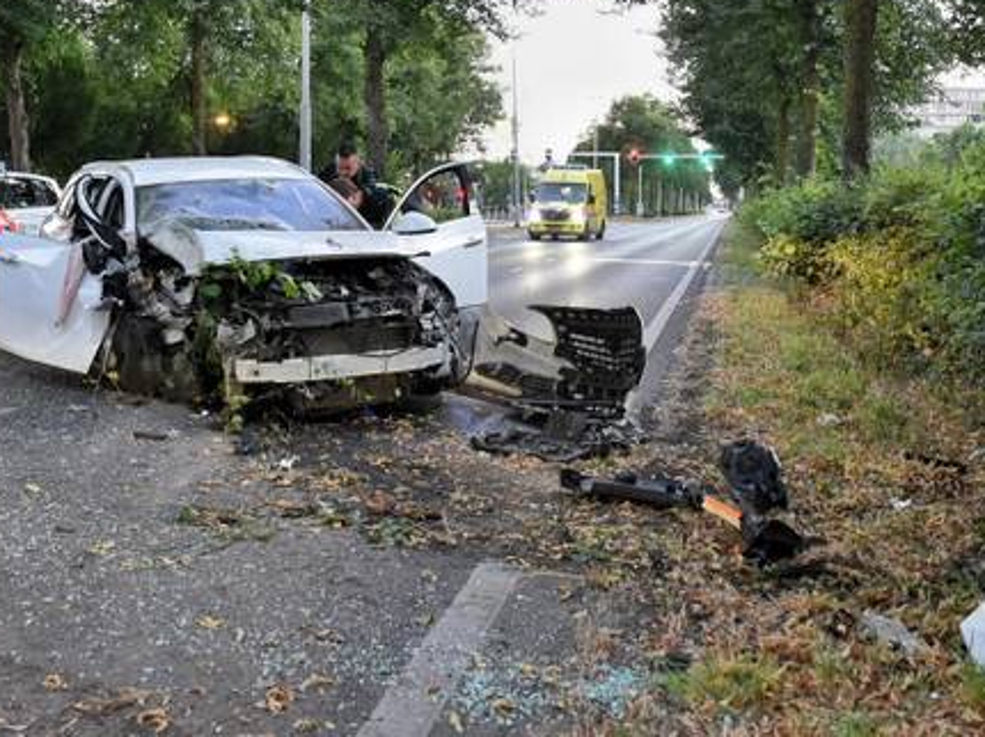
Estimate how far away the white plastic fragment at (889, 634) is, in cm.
348.6
